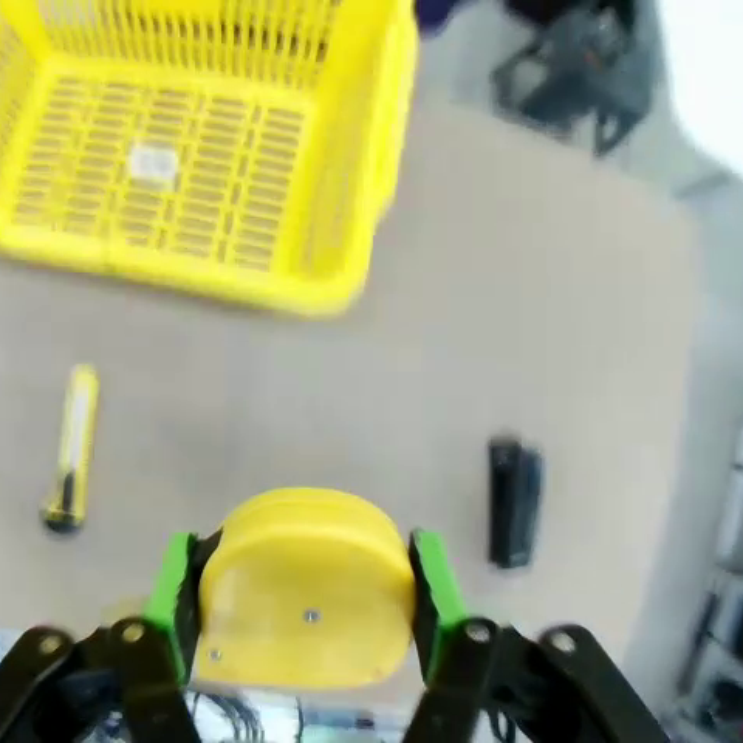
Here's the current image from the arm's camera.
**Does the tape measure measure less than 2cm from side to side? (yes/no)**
no

